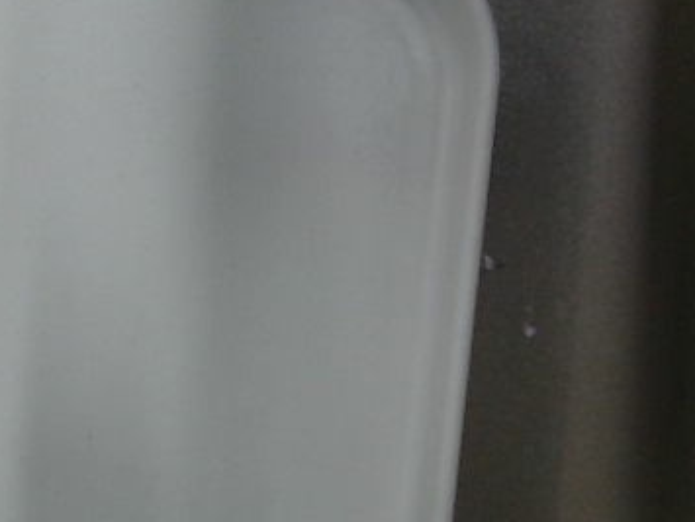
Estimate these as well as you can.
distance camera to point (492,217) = 17 cm.
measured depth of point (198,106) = 18 cm.
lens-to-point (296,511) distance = 16 cm.
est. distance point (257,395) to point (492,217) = 6 cm.
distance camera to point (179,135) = 18 cm.
